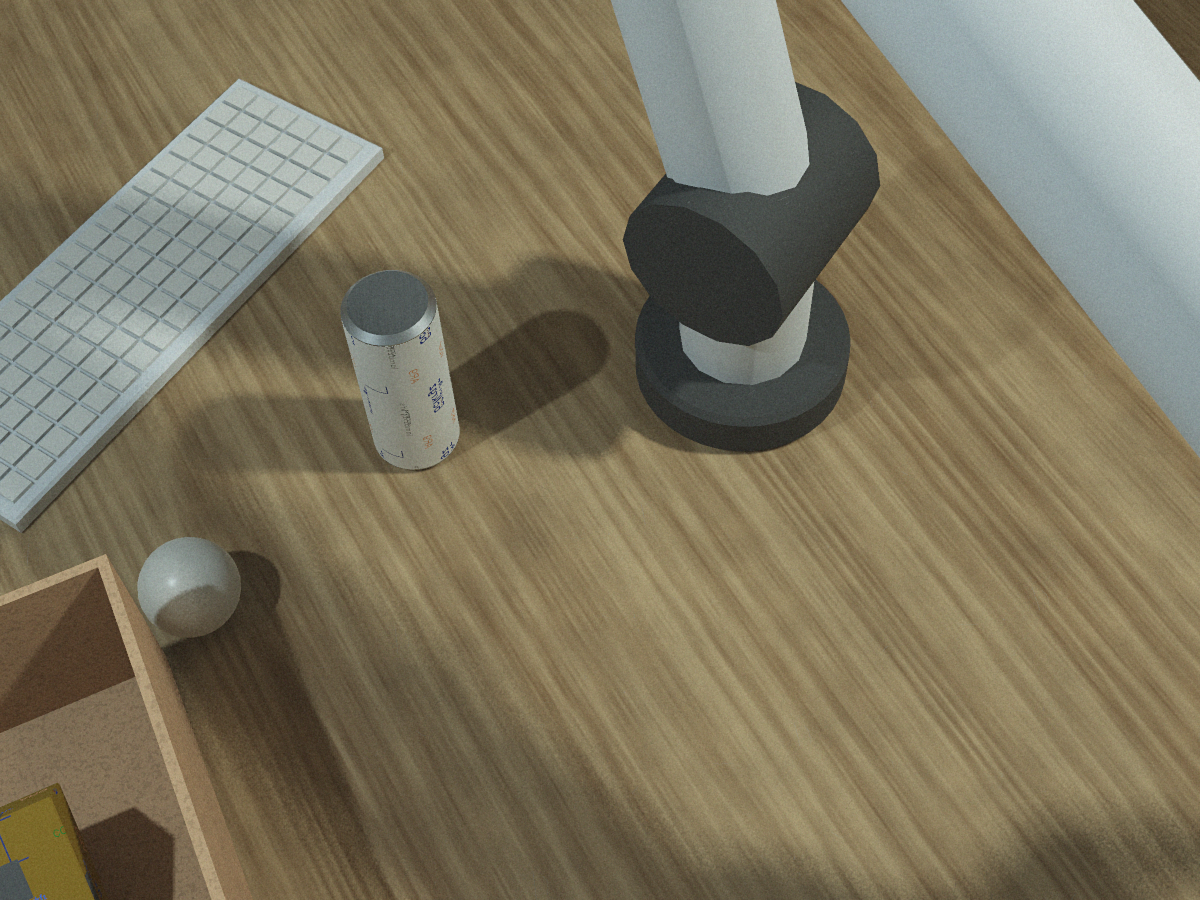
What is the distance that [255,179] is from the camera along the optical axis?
1078 millimetres

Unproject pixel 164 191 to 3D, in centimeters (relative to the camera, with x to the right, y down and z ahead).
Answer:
(-29.6, -17.6, 107.4)

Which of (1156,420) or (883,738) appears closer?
(883,738)

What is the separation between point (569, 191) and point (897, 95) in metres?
0.249

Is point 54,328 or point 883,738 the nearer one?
point 883,738

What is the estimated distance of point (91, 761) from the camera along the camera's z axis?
0.865 metres

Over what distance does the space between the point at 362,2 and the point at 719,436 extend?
48.2 cm

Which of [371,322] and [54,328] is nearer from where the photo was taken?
[371,322]

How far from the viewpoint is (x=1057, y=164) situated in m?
0.533

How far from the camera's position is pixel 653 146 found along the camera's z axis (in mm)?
1108

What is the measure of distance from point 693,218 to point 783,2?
1.418ft

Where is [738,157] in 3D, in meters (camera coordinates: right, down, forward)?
(0.071, -0.149, 0.806)

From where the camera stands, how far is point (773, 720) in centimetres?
87.1

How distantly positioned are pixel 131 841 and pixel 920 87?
56.6cm

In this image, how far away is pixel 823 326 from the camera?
974mm

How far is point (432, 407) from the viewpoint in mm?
917

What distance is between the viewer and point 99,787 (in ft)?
2.809
